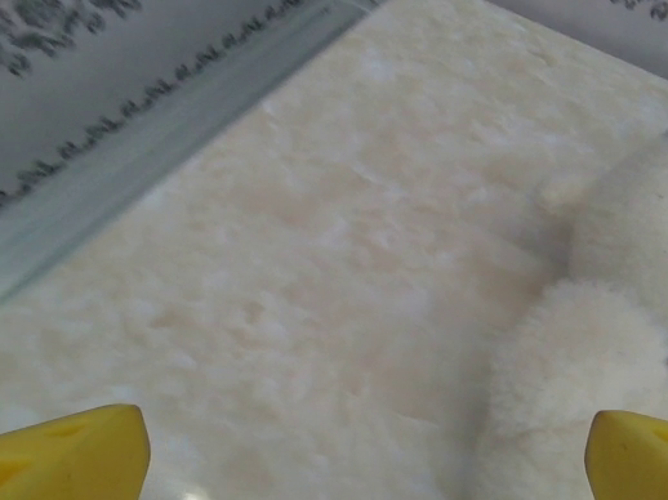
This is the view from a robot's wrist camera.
Q: From the tips of the fingers, how far is it to the white plush toy at (662, 325) (m)?
A: 0.144
